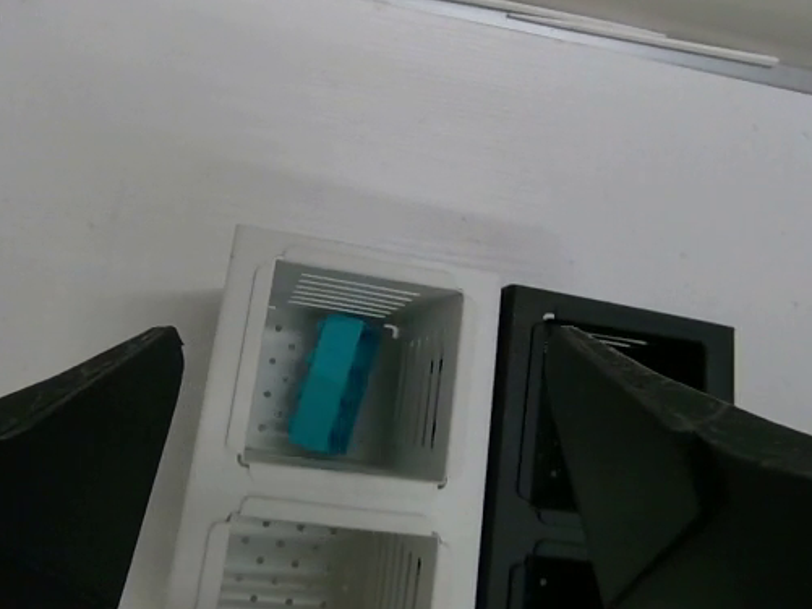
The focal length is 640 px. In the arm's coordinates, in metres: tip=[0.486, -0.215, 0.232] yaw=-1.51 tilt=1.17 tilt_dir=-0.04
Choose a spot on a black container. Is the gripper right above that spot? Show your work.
Black container: pixel (538, 601)
Going straight down, the gripper lands at: (286, 401)
Offset right in the picture ≈ 0.086 m
Offset up in the picture ≈ -0.080 m
Picture right, in the arm's axes = (cos(yaw), sin(yaw)) = (cos(-1.51), sin(-1.51)) = (0.061, -0.998)
Picture up, in the arm's axes = (-sin(yaw), cos(yaw)) = (0.998, 0.061)
Move = offset right × picture right + offset up × picture up = 0.086 × (0.061, -0.998) + (-0.080) × (0.998, 0.061) = (-0.075, -0.091) m
Goal = tip + move = (0.486, -0.215) + (-0.075, -0.091) = (0.411, -0.306) m
Distance to move = √((-0.075)² + (-0.091)²) = 0.118 m
Lined up (within 0.02 m)? 0.118 ≥ 0.02, so no
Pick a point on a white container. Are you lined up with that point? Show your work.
White container: pixel (402, 498)
Going straight down, the gripper lands at: (286, 401)
Offset right in the picture ≈ 0.034 m
Offset up in the picture ≈ -0.042 m
Picture right, in the arm's axes = (cos(yaw), sin(yaw)) = (cos(-1.51), sin(-1.51)) = (0.061, -0.998)
Picture up, in the arm's axes = (-sin(yaw), cos(yaw)) = (0.998, 0.061)
Move = offset right × picture right + offset up × picture up = 0.034 × (0.061, -0.998) + (-0.042) × (0.998, 0.061) = (-0.040, -0.036) m
Goal = tip + move = (0.486, -0.215) + (-0.040, -0.036) = (0.446, -0.251) m
Distance to move = √((-0.040)² + (-0.036)²) = 0.054 m
Lined up (within 0.02 m)? 0.054 ≥ 0.02, so no
